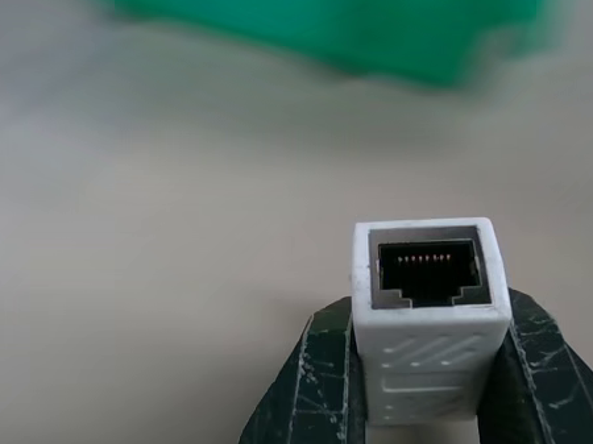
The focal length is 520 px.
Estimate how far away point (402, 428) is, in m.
0.090
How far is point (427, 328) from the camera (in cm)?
7.0
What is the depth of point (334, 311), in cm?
8.2
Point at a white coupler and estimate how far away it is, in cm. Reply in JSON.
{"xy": [428, 308], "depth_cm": 7.1}
